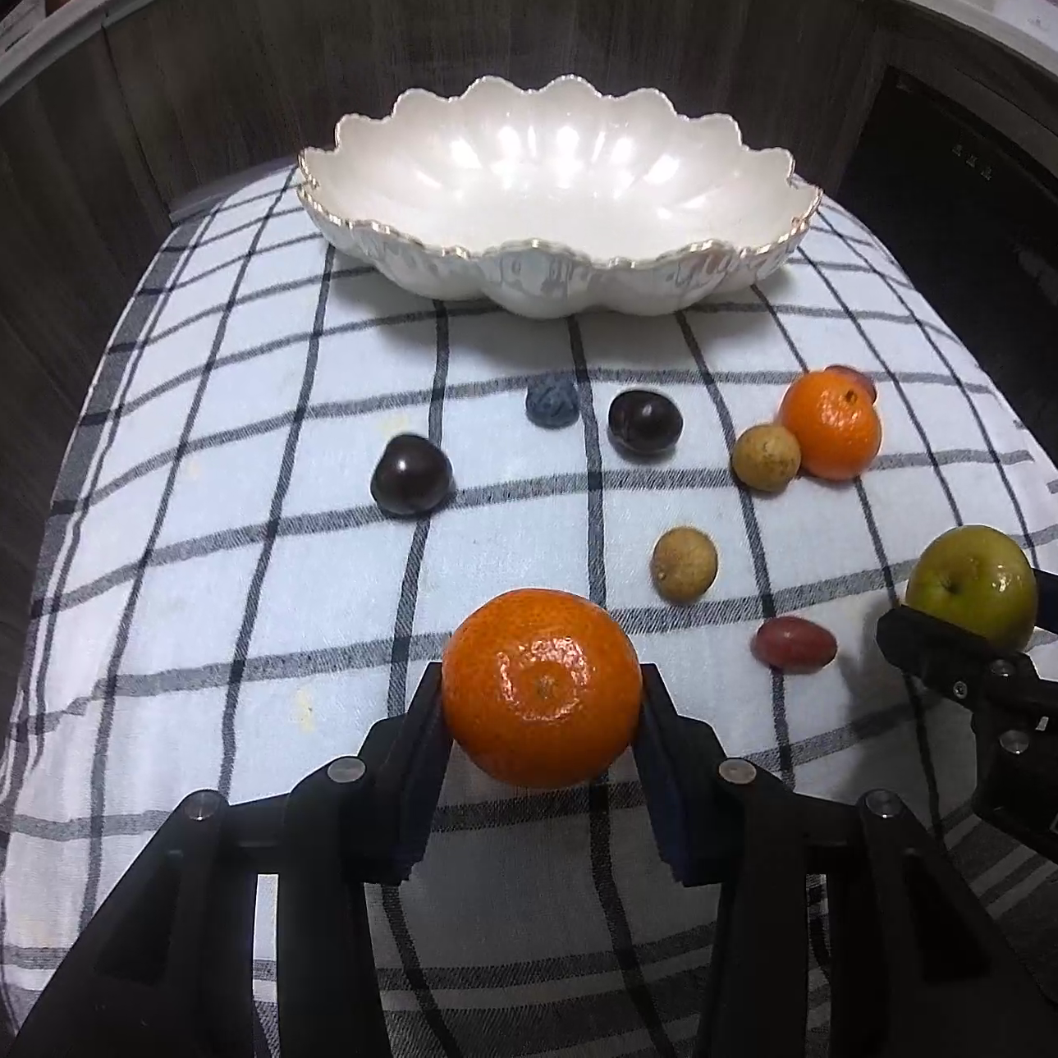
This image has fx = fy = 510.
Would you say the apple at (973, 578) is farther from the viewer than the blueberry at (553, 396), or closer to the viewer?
Closer
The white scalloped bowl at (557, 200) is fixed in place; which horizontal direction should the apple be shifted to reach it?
Left
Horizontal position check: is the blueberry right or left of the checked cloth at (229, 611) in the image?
Right
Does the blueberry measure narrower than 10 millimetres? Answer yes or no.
No
